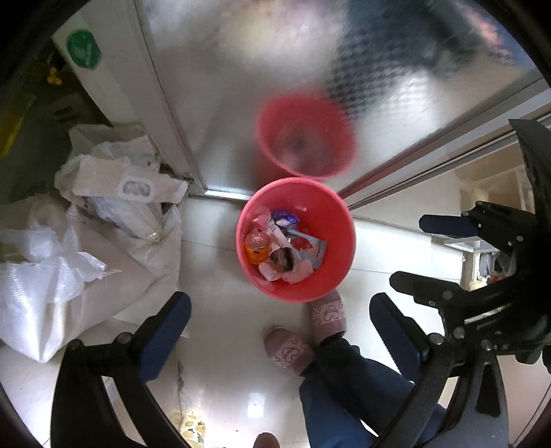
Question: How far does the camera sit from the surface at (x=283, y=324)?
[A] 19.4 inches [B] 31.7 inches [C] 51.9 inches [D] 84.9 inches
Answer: A

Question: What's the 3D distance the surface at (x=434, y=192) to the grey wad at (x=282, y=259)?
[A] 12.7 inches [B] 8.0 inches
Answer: A

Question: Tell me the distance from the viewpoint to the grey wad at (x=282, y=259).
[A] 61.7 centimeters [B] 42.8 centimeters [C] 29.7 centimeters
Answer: B

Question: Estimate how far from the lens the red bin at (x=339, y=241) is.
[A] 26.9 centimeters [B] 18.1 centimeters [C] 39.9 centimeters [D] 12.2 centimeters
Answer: C

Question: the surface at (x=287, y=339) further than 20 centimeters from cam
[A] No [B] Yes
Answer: B

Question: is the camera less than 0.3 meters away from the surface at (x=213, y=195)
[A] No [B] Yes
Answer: A

